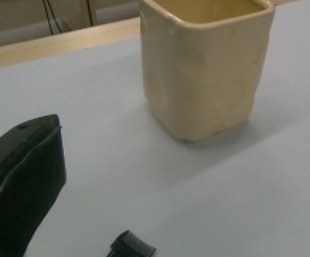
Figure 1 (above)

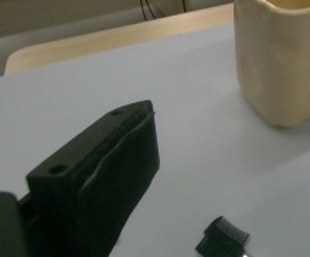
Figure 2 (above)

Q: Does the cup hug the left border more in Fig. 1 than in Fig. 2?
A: yes
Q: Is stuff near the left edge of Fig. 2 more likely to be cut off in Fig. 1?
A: yes
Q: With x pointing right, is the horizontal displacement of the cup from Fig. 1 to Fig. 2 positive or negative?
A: positive
